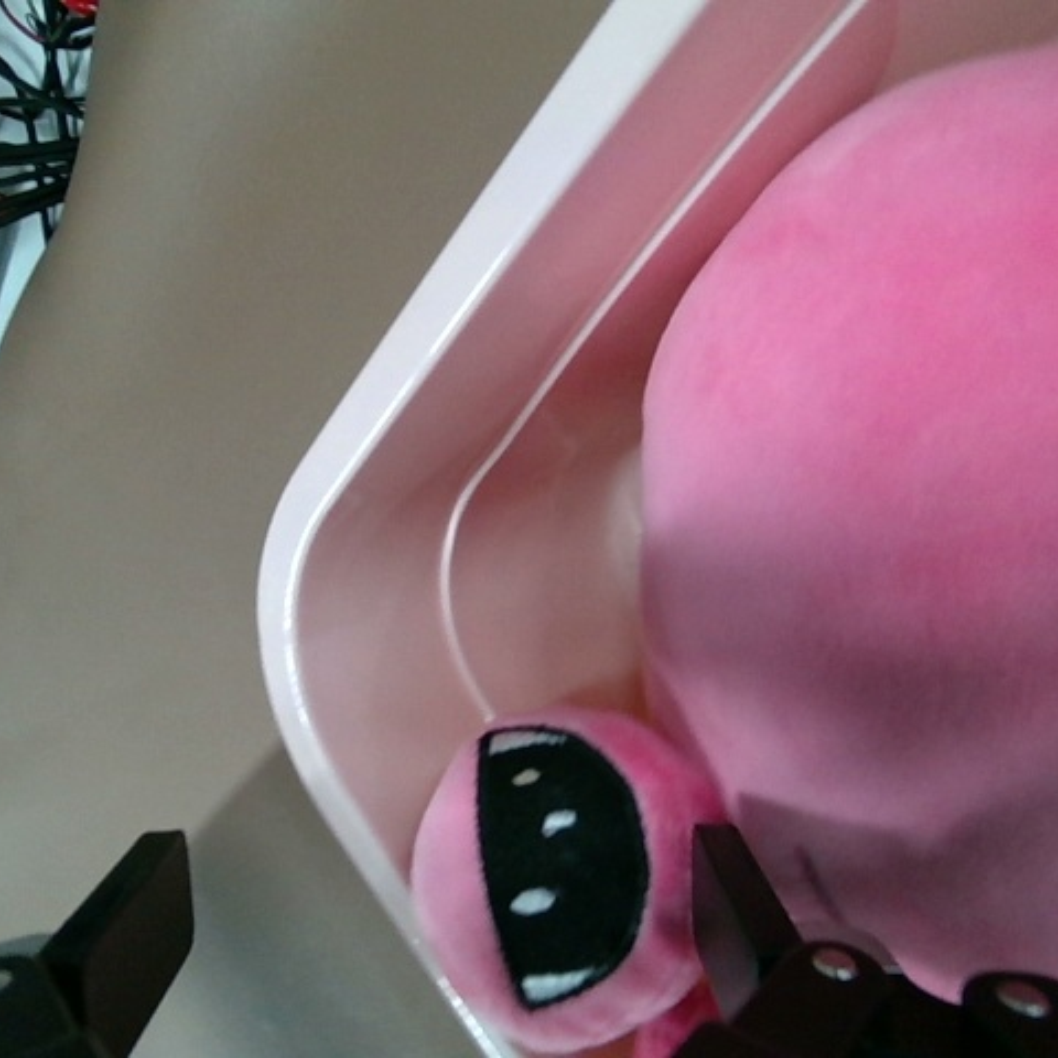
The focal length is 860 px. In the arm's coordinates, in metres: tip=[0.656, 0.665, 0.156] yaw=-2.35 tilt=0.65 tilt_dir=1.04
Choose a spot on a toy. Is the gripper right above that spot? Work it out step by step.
Toy: at (935, 441)
Going straight down, the gripper lands at: (442, 842)
Error right in the image ≈ 0.072 m
Error up in the image ≈ 0.079 m
Image right, in the arm's axes = (cos(yaw), sin(yaw)) = (cos(-2.35), sin(-2.35)) = (-0.703, -0.711)
Image up, in the arm's axes = (-sin(yaw), cos(yaw)) = (0.711, -0.703)
Move = error right × image right + error up × image up = 0.072 × (-0.703, -0.711) + 0.079 × (0.711, -0.703) = (0.006, -0.107) m
Target = tip + move = (0.656, 0.665) + (0.006, -0.107) = (0.662, 0.558) m
Distance to move = √(0.006² + (-0.107)²) = 0.107 m
Lined up (within 0.02 m)? 0.107 ≥ 0.02, so no
